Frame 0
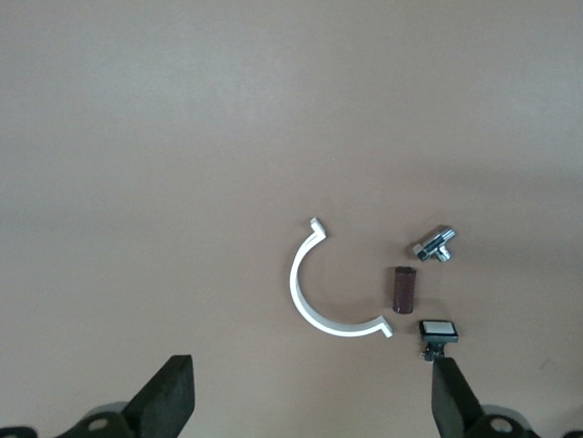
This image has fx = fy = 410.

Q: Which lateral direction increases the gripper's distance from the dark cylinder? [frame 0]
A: left
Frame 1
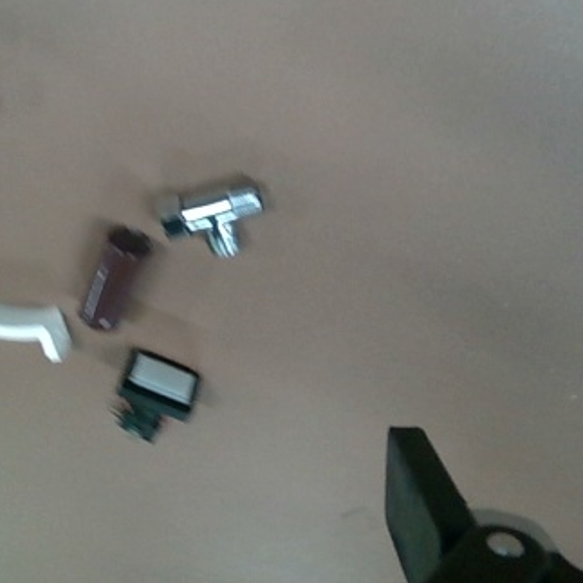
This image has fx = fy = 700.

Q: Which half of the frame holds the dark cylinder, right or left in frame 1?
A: left
